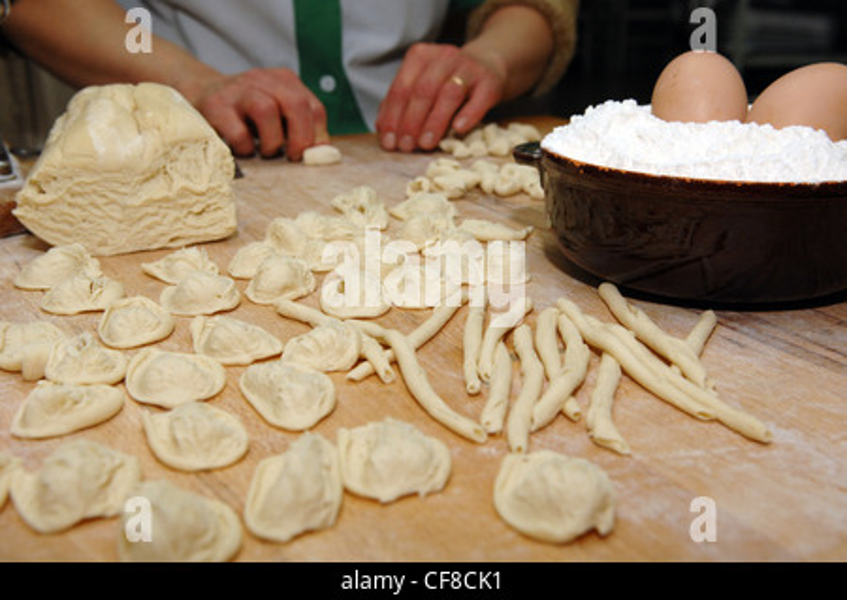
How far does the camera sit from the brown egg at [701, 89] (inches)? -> 22.2 inches from the camera.
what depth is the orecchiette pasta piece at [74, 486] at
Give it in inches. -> The camera is 16.9 inches from the orecchiette pasta piece at [74, 486].
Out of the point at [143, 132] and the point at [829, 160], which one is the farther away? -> The farther one is the point at [143, 132].
